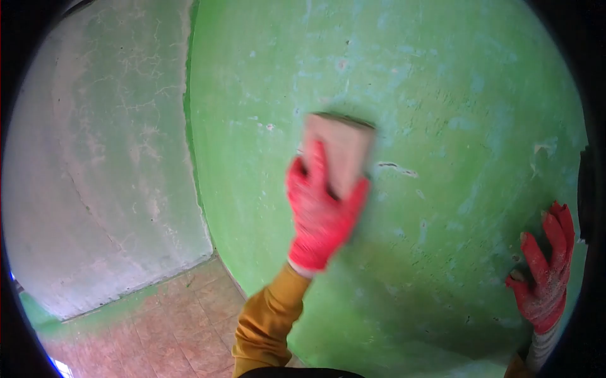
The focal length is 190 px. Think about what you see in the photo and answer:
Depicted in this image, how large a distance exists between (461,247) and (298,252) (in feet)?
0.741

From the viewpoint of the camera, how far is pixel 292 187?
28.1cm

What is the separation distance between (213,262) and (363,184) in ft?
6.758

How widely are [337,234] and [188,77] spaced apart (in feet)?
3.663

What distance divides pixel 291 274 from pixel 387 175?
0.192 m

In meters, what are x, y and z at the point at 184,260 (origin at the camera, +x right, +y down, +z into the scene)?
(-1.109, 0.645, 1.589)

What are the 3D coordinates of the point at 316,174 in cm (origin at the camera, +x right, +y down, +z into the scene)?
(2.4, -2.7, 25.0)

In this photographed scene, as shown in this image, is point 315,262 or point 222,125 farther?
point 222,125

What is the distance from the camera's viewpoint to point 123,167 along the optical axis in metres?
0.796

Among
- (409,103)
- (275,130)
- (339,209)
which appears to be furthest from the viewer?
(275,130)

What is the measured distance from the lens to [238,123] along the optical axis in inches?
20.13

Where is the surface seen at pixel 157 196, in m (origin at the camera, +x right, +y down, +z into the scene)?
(-0.964, 0.010, 1.079)

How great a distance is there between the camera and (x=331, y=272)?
41.1 centimetres

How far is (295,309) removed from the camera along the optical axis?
26.8 centimetres

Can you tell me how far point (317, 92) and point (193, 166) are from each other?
3.781 feet

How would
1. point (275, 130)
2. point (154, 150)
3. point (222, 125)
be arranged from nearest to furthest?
point (275, 130) → point (222, 125) → point (154, 150)

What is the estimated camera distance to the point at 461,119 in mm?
138

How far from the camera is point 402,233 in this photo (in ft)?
0.807

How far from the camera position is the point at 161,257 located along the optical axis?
4.565 ft

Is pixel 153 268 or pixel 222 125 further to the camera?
pixel 153 268

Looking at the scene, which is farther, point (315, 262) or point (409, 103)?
point (315, 262)

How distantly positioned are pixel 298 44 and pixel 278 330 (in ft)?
1.560

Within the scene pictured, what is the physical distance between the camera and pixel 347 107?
24.9cm
